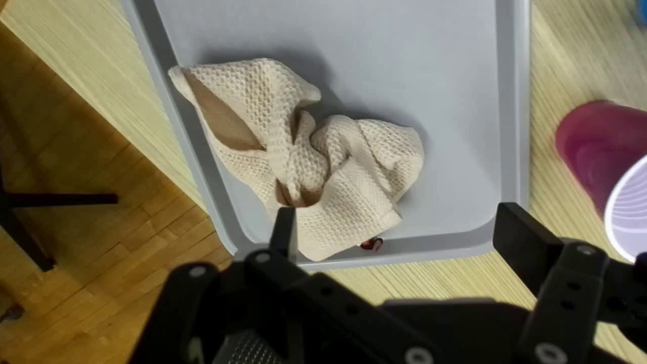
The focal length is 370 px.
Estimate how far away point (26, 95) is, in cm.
119.9
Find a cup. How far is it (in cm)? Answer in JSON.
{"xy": [600, 135], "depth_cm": 25.2}
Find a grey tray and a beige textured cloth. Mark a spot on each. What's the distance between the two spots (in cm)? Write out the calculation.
Grey tray: pixel (416, 63), depth ≈ 30.3 cm
Beige textured cloth: pixel (337, 170), depth ≈ 29.2 cm
Difference across the image ≈ 10.9 cm
Depth difference = 30.3 - 29.2 = 1.1 cm
Straight-line distance = sqrt(difference across the image^2 + depth difference^2) = sqrt(10.9^2 + 1.1^2) = 11.0 cm
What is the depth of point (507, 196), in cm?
33.9
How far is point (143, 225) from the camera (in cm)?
139.0
